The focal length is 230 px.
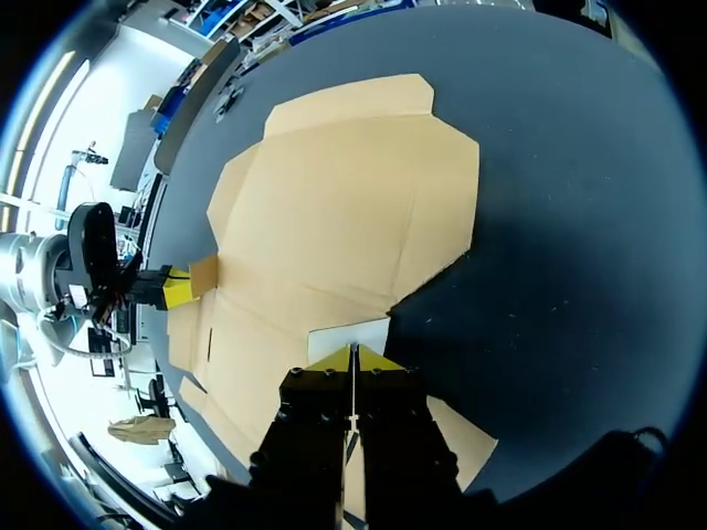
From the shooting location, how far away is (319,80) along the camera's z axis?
204mm

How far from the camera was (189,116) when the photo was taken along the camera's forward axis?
1115 millimetres

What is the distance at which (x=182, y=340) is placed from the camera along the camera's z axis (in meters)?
0.24

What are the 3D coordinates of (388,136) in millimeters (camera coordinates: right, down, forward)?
(23, -91, 145)

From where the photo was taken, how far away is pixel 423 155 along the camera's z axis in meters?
0.13

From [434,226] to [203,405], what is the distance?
317 millimetres

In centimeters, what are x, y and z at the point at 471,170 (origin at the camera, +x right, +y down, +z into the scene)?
(6.6, -5.5, 11.5)

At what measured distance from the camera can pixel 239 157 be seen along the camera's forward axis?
226 millimetres

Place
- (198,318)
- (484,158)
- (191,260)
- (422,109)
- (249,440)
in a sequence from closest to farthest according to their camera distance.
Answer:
(484,158), (422,109), (249,440), (198,318), (191,260)

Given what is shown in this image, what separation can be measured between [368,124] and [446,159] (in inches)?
2.84

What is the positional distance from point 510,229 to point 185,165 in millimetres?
625

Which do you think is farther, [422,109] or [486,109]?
[422,109]

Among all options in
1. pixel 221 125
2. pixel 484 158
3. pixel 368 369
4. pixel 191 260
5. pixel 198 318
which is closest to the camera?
pixel 368 369

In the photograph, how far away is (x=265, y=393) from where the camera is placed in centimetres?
16.6

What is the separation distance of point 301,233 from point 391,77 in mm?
151

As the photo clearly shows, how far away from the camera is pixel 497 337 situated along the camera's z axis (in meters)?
0.10

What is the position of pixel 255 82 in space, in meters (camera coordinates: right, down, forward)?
(-0.191, -0.348, 0.309)

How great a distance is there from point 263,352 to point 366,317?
0.331 ft

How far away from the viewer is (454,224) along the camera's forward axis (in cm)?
11.5

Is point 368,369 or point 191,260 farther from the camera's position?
point 191,260

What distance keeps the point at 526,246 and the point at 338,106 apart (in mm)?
185

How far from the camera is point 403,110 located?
0.14m

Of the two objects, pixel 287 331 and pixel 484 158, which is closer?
pixel 484 158
